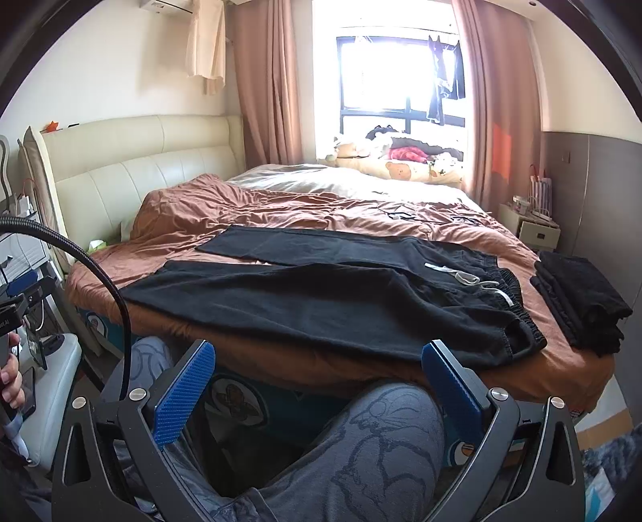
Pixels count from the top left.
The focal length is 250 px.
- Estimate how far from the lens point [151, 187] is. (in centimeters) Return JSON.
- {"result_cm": 102.6}
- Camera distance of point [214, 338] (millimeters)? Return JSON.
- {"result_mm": 287}
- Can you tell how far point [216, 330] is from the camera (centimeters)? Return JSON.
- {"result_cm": 28.8}
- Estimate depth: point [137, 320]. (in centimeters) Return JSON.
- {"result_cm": 31.3}
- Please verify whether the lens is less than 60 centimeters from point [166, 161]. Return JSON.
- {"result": false}
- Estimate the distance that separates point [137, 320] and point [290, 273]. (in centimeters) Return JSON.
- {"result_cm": 25.1}
